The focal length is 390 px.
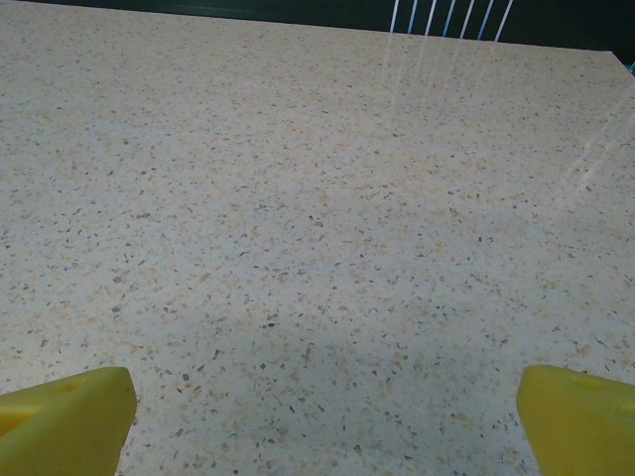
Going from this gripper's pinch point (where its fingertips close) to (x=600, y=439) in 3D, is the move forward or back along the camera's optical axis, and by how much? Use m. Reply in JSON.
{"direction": "back", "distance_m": 0.025}

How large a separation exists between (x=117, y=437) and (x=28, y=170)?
22.4cm

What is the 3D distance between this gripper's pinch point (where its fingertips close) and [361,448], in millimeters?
77

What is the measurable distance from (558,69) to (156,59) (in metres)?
0.379

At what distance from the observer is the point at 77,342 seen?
0.173 metres

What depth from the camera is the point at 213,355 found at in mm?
173

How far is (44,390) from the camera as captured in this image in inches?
3.11

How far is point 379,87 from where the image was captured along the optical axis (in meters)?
0.331

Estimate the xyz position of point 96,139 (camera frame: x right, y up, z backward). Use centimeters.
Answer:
(-15.3, 7.1, -26.6)

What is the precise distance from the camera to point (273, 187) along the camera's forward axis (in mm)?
244

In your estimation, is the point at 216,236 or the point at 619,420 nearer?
the point at 619,420

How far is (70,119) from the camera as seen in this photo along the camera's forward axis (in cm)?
27.8

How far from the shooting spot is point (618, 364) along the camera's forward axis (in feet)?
0.596

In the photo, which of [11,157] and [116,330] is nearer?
[116,330]

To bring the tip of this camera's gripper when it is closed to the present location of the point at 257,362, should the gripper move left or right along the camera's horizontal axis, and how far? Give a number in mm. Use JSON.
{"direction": "left", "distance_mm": 29}

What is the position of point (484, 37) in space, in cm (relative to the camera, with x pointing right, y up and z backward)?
(17.5, 21.6, -40.6)

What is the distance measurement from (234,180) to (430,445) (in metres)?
0.181

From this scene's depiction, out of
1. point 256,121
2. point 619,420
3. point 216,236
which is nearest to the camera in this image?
point 619,420

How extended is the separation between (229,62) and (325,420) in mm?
308

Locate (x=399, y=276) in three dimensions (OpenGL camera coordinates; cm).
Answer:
(4.3, -1.8, -20.7)

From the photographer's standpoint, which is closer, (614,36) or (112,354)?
(112,354)

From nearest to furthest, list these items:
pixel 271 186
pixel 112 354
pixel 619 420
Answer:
pixel 619 420
pixel 112 354
pixel 271 186

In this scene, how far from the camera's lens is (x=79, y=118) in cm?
27.9

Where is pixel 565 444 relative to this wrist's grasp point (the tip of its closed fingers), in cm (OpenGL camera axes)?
(4.8, -0.6, 1.5)

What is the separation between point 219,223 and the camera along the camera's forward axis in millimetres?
223

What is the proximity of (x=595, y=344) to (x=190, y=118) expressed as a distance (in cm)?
28.7

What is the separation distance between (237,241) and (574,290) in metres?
0.185
